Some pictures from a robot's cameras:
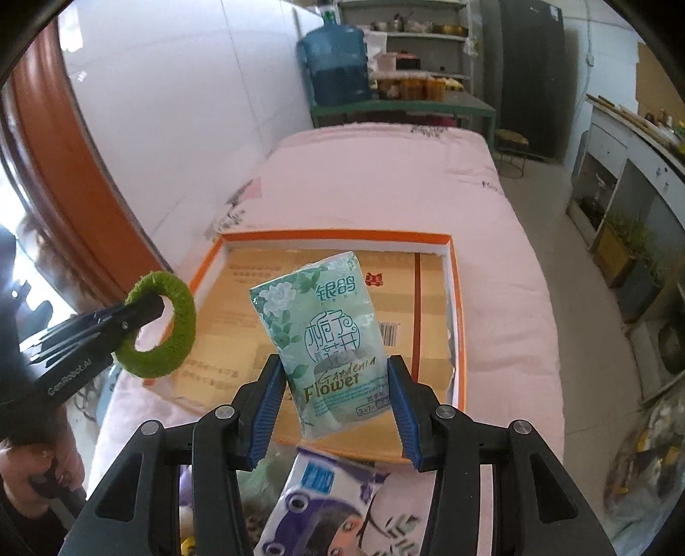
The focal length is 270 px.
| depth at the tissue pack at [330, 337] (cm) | 11.2 |
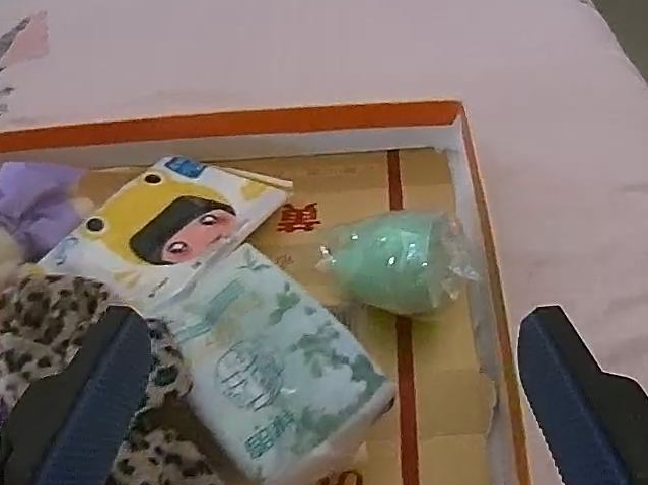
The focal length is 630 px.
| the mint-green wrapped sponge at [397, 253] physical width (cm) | 5.4 |
